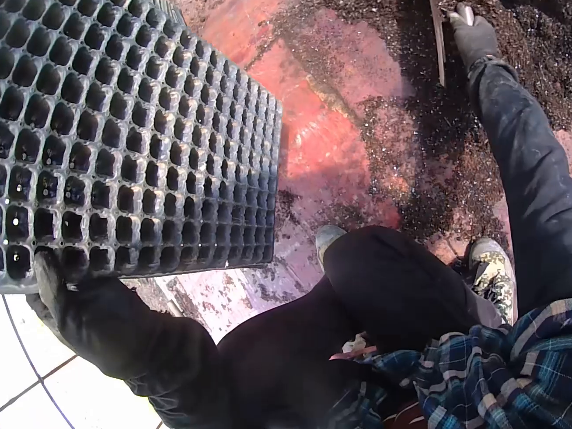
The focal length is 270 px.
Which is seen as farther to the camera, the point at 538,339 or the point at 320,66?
the point at 320,66

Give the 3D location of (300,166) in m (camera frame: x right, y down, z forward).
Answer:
(0.032, -0.105, 0.590)

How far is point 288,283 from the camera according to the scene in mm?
684

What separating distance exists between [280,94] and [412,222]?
0.41 meters

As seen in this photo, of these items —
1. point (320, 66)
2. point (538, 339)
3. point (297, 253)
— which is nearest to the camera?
point (538, 339)

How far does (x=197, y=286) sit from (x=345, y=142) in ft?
2.19

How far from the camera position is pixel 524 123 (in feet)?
0.58

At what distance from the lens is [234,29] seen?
596 millimetres

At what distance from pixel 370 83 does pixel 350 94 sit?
48 mm

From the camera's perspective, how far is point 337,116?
52.7 cm

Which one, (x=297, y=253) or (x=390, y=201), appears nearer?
(x=390, y=201)

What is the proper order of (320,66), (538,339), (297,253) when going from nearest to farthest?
1. (538,339)
2. (320,66)
3. (297,253)

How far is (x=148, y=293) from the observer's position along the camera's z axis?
3.478 feet

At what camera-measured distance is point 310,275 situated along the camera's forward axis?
25.44 inches

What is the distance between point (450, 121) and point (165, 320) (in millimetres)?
513

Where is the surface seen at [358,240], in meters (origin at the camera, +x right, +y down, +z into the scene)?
(0.099, 0.036, 0.360)

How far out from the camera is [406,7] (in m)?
0.36

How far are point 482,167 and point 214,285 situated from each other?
79.4 cm

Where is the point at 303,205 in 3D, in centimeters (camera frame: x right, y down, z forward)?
(4.0, -2.0, 61.1)

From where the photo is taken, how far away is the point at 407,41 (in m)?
0.40

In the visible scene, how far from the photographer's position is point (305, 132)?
0.56 metres

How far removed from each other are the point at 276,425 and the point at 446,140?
55.3 centimetres
